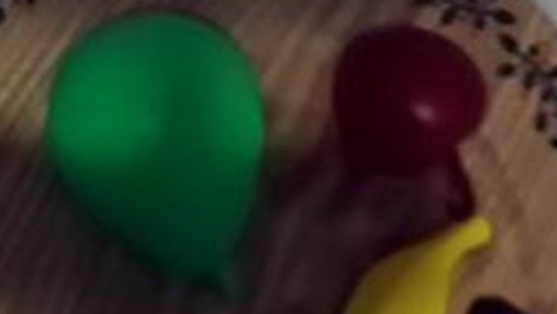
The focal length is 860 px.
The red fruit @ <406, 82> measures 5 cm across.
